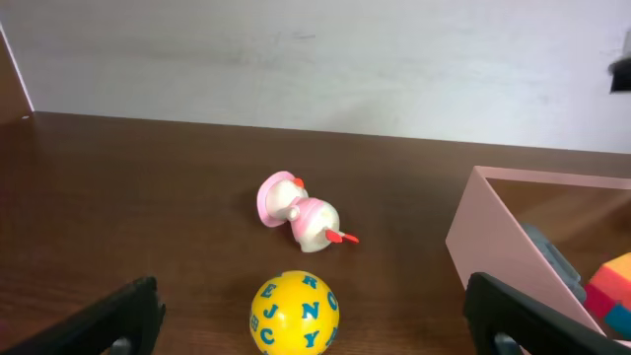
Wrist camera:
**Does the gripper lie to the right of the yellow ball located at (294, 314) in the frame? Return JSON.**
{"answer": true}

**Direction in the image for moving the yellow ball located at (294, 314) to the pink toy located at (286, 203)? Answer up or down. Return JSON.**
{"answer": "up"}

**Okay, so there's the pink toy located at (286, 203). Is the yellow ball located at (294, 314) farther from the camera than that, or closer? Return JSON.**
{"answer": "closer"}

**Is the end effector positioned to the left of the pink toy located at (286, 203)? Return JSON.**
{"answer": false}

